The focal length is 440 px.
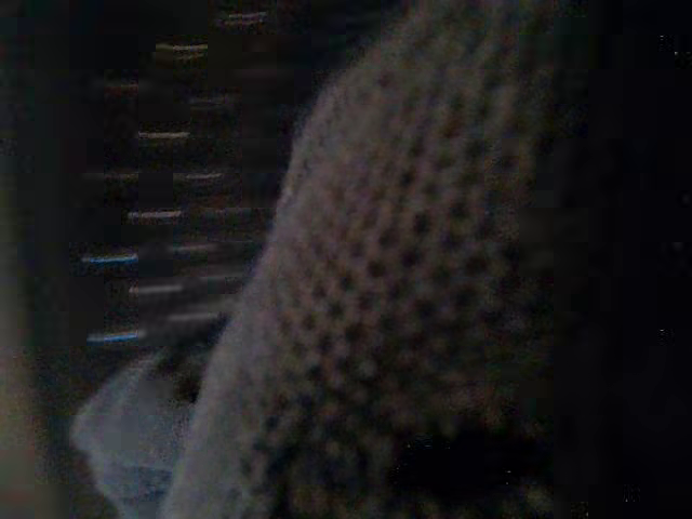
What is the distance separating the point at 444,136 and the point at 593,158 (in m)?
0.02

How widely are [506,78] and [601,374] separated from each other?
0.04m

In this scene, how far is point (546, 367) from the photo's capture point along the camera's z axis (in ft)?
0.20

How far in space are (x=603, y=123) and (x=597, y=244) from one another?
0.02 metres

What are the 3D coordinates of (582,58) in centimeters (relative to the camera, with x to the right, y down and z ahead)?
(3.3, -2.8, 6.1)

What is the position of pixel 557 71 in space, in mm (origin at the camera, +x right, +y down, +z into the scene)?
(30, -26, 62)

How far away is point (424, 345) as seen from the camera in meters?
0.07

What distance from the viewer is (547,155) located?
0.06 metres

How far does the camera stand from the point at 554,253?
0.06 metres

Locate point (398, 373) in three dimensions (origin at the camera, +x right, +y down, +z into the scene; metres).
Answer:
(0.008, 0.018, 0.065)

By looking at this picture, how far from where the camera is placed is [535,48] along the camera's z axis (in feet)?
0.21

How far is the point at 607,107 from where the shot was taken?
60mm

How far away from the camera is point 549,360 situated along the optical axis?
0.06 m

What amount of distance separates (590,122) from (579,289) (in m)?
0.02

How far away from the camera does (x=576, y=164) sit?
60mm

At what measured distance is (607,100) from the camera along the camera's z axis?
0.196 ft

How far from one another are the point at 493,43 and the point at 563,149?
19 millimetres

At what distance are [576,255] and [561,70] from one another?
2.6 centimetres
